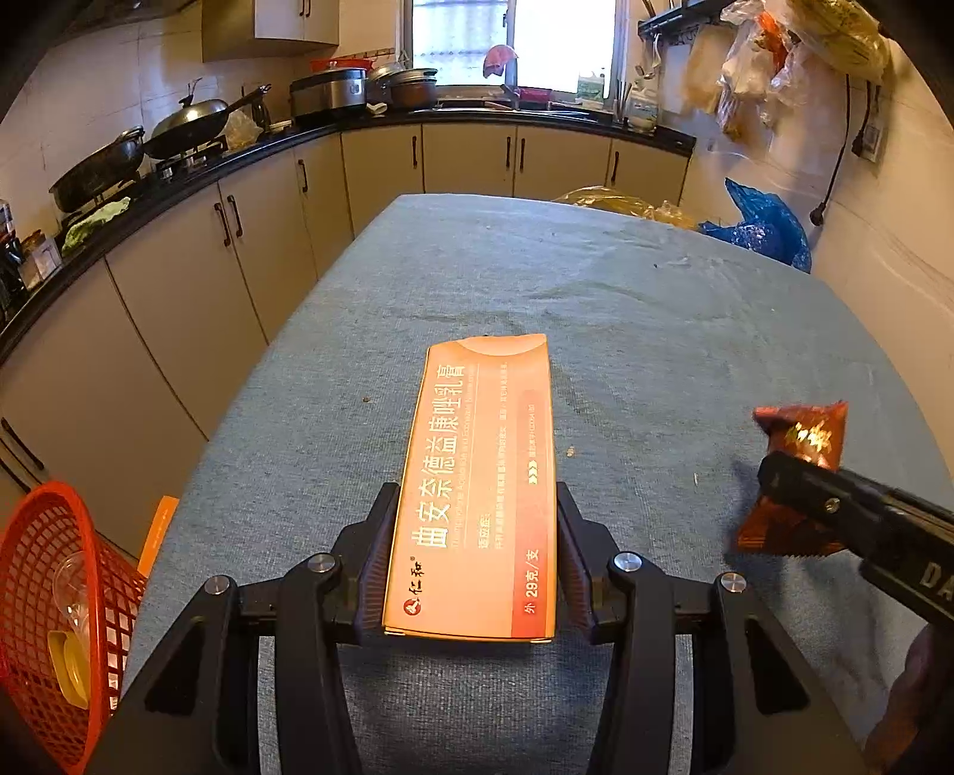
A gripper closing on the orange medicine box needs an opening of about 2 in.
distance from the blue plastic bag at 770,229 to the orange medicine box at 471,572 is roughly 36 in
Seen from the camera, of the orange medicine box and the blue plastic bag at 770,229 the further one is the blue plastic bag.
